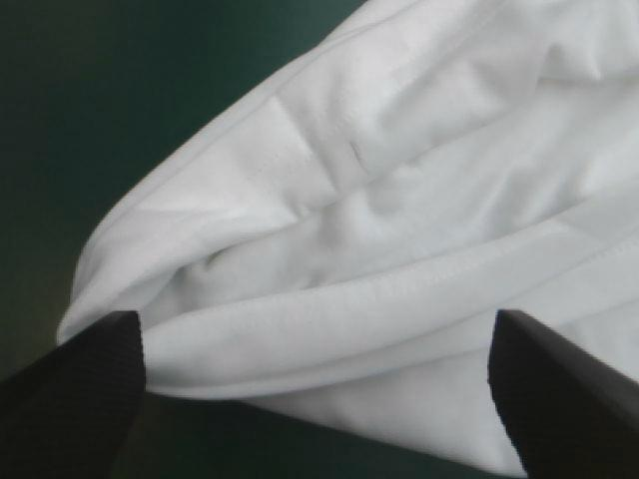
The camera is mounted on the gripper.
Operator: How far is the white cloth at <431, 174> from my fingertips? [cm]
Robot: approximately 7.1 centimeters
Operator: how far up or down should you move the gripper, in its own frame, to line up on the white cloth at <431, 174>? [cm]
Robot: 2.7 centimeters up
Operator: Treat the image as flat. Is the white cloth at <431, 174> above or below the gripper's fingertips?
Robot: above
